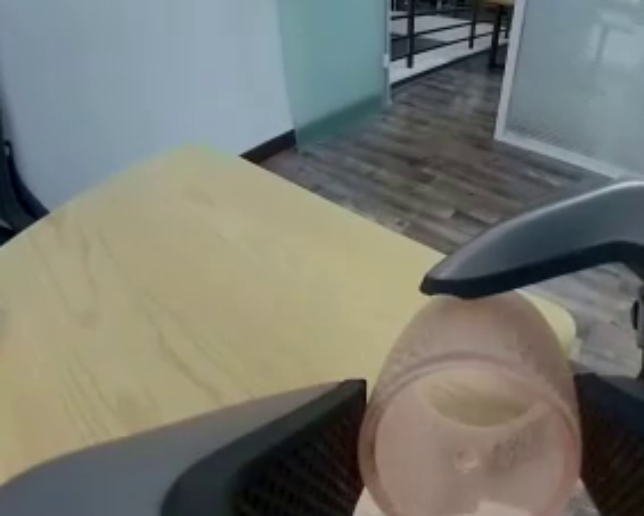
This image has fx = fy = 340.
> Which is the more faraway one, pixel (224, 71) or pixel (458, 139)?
Pixel (458, 139)
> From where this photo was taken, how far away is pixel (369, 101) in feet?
Around 7.1 feet
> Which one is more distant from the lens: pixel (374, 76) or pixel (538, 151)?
Pixel (374, 76)
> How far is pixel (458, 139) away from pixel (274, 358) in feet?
Around 6.6 feet
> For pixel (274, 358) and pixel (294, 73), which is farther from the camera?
Pixel (294, 73)
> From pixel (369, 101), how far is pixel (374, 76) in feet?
Around 0.6 feet
